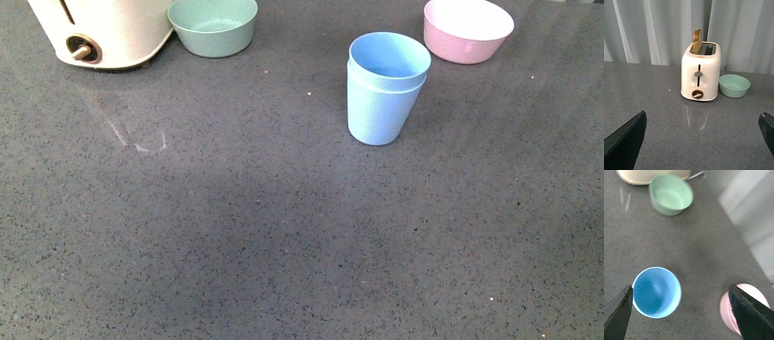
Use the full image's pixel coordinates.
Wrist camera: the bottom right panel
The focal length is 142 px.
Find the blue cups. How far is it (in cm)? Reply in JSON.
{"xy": [657, 292], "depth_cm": 30.4}
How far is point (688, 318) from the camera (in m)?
0.31
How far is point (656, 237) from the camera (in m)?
0.36
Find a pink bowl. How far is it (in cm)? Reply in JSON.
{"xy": [726, 310], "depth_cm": 31.6}
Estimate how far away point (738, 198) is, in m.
0.43
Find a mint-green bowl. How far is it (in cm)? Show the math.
Location: (671, 194)
Edges: (650, 198), (692, 190)
Apparent size = √((692 - 650)² + (198 - 190)²) = 43 px
Physical size ≈ 12.3 cm
Depth = focal length · physical size / apparent size = 142 · 12.3 / 43 = 40.6 cm
